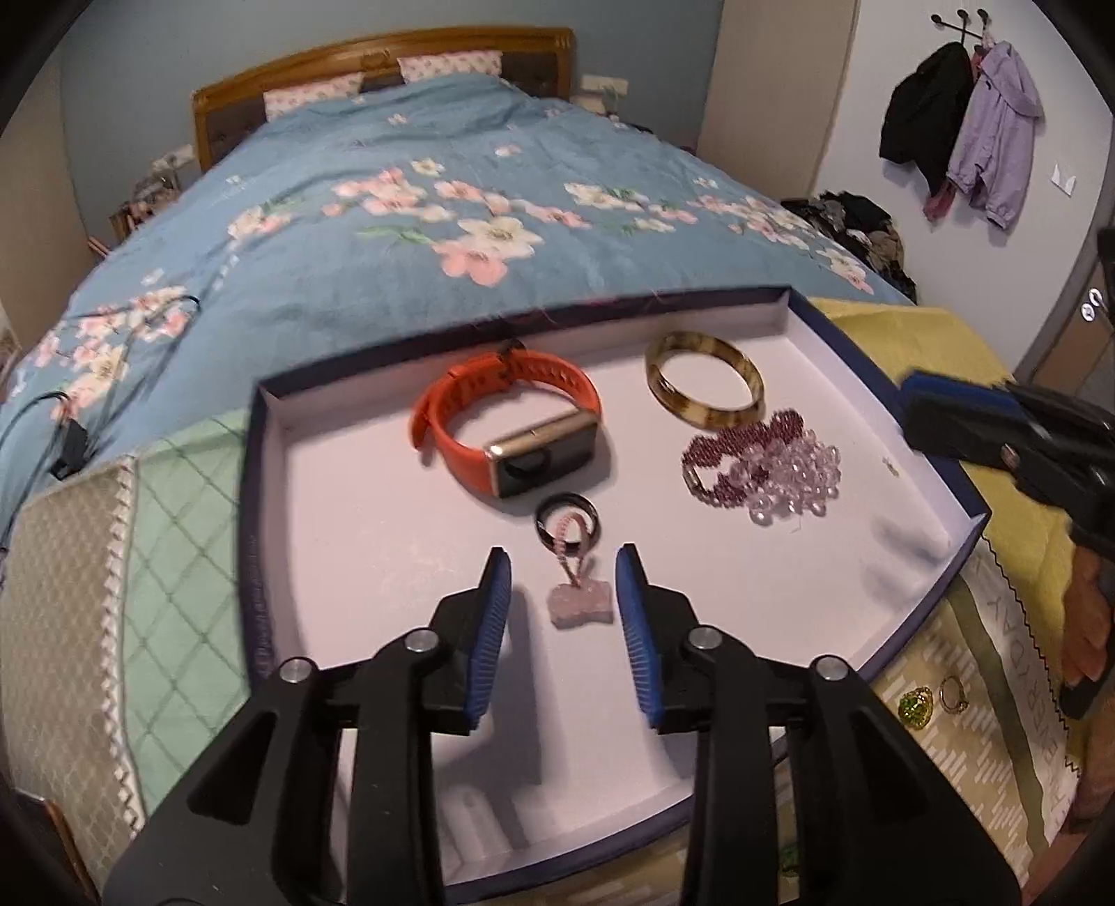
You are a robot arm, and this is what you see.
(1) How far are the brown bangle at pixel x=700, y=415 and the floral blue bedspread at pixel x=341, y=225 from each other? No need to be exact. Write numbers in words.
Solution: Forty-three centimetres
